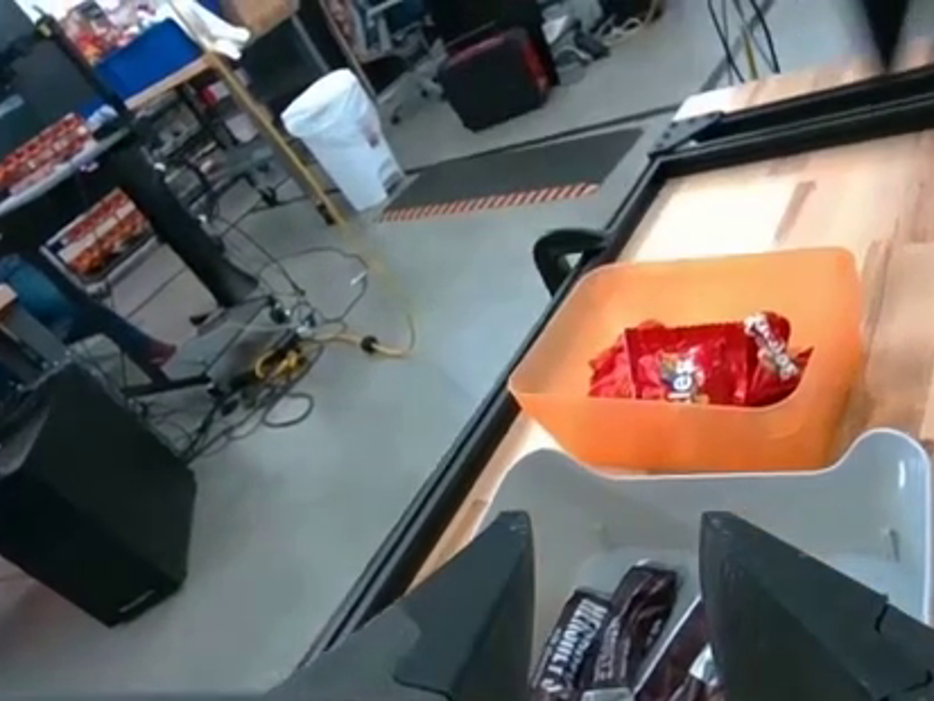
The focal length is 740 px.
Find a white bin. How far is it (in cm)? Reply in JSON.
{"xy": [331, 116], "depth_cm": 373.7}
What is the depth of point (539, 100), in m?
4.122
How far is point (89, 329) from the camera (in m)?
2.930
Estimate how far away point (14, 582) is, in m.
2.751
